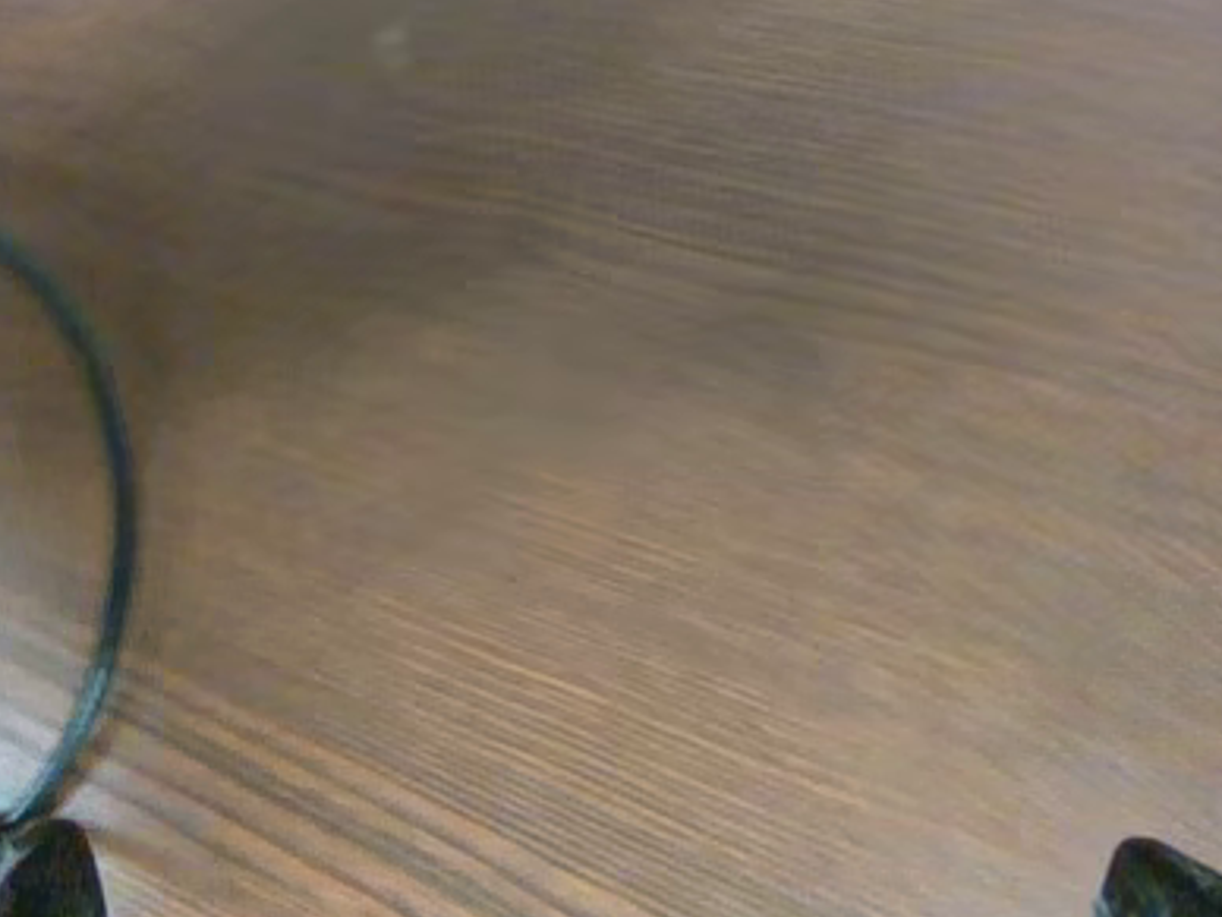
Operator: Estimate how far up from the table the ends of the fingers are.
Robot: 5.6 inches.
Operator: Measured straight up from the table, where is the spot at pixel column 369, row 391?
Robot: 0.0 inches.
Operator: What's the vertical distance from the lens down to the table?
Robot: 9.4 inches.
